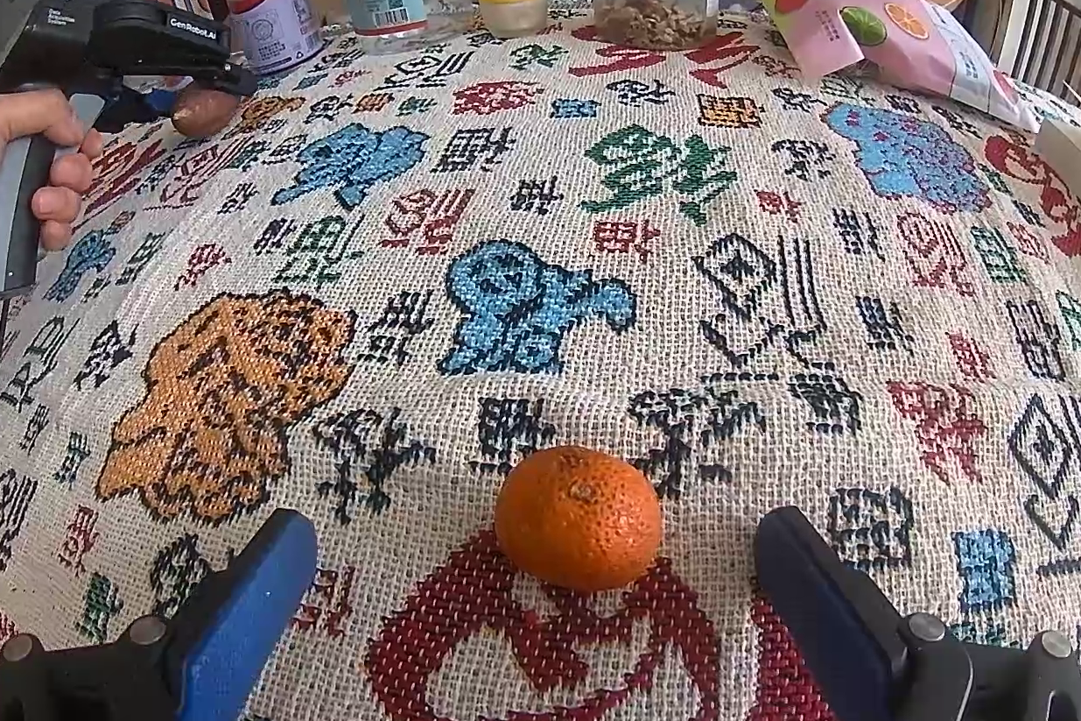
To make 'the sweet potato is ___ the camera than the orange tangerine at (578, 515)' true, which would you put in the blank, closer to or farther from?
farther from
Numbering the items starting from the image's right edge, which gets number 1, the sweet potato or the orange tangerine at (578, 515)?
the orange tangerine
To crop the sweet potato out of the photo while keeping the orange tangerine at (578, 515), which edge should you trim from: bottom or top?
top
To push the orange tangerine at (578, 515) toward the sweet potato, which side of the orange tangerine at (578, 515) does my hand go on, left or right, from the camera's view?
right
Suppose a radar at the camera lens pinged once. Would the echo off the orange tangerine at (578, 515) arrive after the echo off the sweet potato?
no
